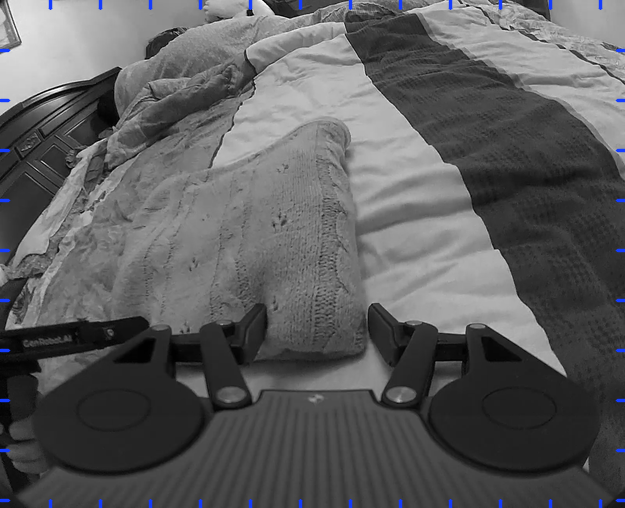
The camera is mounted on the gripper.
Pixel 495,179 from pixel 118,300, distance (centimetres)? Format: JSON {"result_cm": 30.3}
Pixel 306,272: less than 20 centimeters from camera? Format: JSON {"result": true}
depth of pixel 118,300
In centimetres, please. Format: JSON {"result_cm": 18.9}
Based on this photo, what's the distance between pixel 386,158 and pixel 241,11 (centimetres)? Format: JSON {"result_cm": 237.2}
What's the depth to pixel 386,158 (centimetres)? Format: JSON {"result_cm": 25.5}
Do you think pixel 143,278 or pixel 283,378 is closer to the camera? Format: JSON {"result": "pixel 283,378"}
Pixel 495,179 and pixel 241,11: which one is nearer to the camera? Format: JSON {"result": "pixel 495,179"}
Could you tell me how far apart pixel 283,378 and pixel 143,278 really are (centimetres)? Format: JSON {"result_cm": 13.9}
